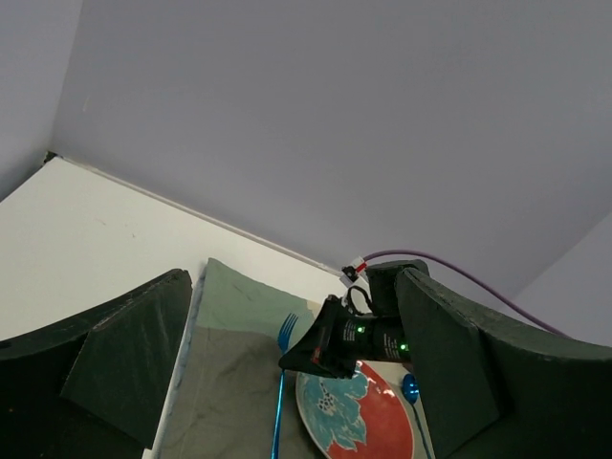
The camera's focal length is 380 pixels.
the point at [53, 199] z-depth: 59.0 cm
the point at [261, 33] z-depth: 61.9 cm
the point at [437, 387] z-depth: 10.8 cm
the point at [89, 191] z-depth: 65.2 cm
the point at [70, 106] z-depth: 65.5 cm
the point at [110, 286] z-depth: 52.3 cm
